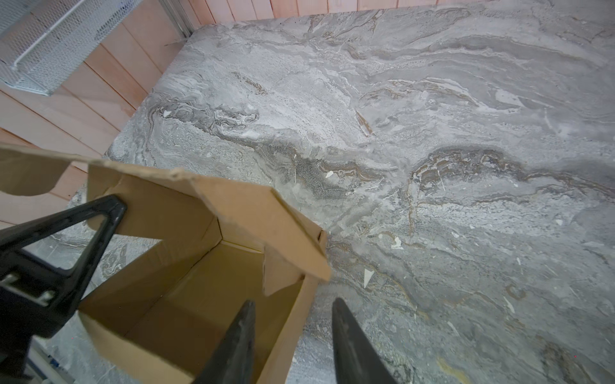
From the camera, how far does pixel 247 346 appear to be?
7.6 centimetres

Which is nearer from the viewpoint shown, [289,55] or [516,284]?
[516,284]

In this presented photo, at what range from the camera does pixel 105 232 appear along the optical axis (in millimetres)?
165

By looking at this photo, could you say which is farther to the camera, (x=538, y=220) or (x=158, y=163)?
(x=158, y=163)

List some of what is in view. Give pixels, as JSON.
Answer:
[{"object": "lid panel", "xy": [233, 202]}]

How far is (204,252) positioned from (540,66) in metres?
0.51

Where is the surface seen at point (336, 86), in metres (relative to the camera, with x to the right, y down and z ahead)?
(0.077, -0.166, 0.375)

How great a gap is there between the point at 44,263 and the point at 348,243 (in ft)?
0.87

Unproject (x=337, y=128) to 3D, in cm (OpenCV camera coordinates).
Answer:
(7.0, -8.6, 33.6)

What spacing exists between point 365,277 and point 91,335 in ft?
0.80

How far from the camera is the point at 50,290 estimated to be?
0.464 feet

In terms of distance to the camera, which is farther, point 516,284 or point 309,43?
point 309,43

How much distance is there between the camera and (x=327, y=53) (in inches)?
16.50

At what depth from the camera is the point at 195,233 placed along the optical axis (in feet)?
0.80

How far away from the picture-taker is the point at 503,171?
250 millimetres

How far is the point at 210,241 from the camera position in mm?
269

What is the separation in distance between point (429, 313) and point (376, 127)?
8.97 inches

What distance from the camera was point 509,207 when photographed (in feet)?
0.76
